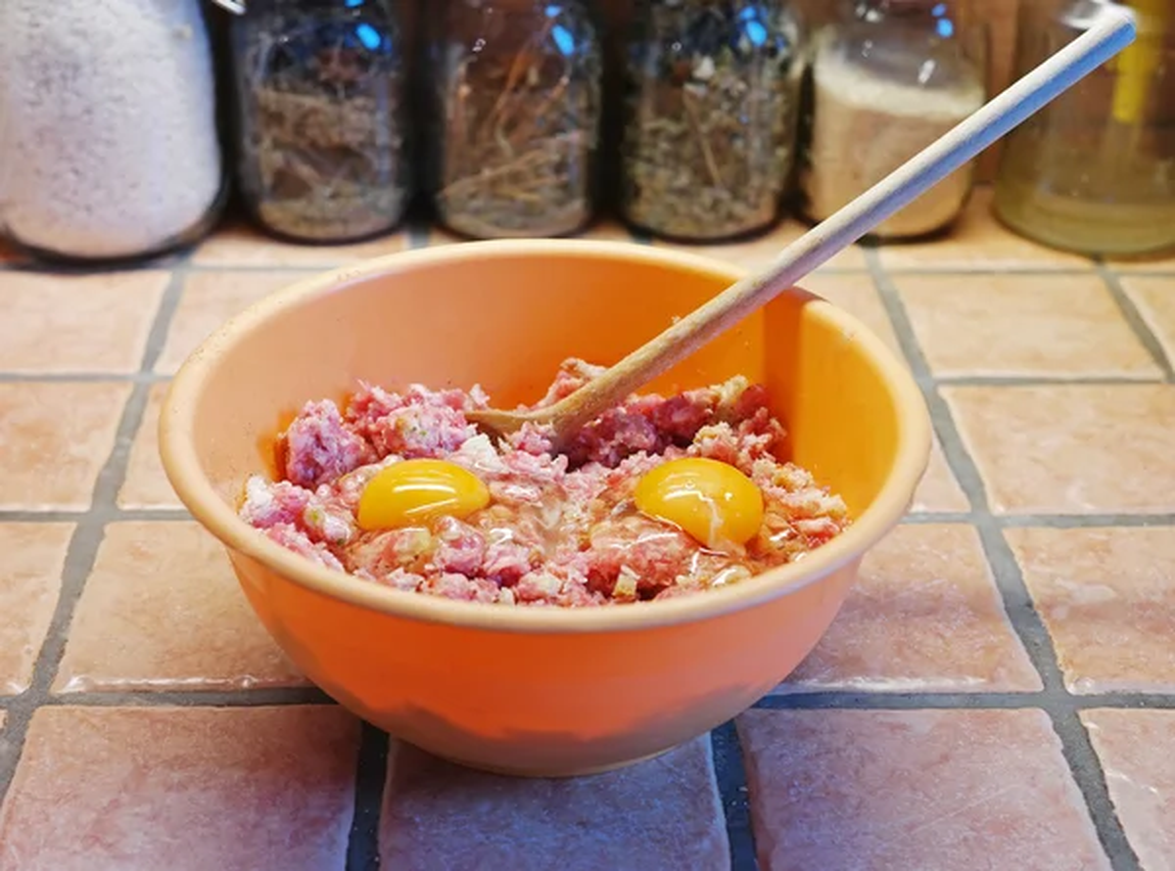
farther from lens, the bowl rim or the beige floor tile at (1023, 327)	beige floor tile
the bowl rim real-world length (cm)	21.6
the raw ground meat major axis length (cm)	19.4
